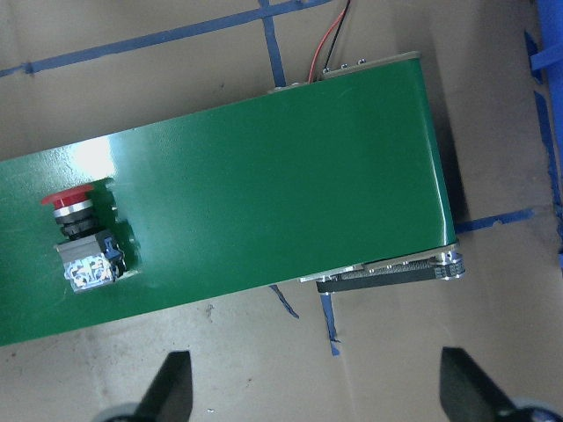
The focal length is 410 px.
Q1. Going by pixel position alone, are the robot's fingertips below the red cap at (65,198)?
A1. yes

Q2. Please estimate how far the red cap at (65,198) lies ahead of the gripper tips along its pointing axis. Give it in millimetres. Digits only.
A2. 169

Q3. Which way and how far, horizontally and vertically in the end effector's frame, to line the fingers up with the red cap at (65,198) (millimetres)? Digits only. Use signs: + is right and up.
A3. -184, 49

